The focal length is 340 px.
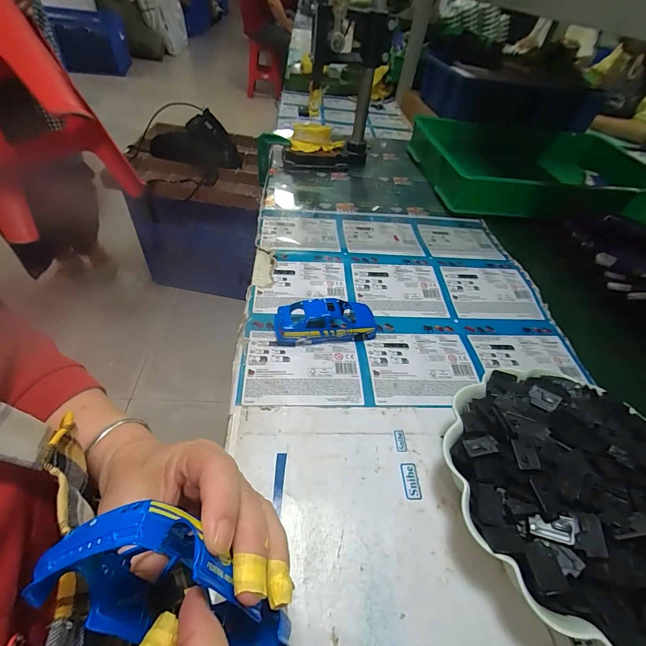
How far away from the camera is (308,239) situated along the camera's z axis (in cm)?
59.5

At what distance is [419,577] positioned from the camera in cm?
27.3

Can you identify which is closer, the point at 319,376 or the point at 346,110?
the point at 319,376

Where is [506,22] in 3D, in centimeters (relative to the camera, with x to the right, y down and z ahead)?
(89.8, -146.6, 166.7)

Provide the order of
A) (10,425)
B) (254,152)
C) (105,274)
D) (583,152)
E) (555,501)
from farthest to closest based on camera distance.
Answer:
(105,274) > (254,152) > (583,152) > (555,501) > (10,425)

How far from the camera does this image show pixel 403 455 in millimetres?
341

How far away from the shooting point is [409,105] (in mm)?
1140

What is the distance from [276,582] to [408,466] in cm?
19.6

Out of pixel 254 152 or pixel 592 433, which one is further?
pixel 254 152

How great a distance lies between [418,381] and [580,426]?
6.14 inches

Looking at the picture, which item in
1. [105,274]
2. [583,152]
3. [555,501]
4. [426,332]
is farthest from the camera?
[105,274]

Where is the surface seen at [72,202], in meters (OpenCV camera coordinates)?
(-0.963, -0.462, 1.311)

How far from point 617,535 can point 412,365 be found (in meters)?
0.23

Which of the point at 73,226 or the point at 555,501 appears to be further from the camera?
the point at 73,226

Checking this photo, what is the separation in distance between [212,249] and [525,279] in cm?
109.2

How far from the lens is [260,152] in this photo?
79.8 centimetres

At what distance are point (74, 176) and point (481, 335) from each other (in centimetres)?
149.3

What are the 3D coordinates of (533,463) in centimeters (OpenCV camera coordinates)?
(16.4, 11.0, 26.7)

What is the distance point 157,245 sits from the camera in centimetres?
132.3

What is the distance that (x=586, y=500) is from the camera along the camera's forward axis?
0.828ft

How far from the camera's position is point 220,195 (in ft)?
3.70

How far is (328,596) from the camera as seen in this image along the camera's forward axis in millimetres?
258

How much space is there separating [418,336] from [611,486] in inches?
9.53
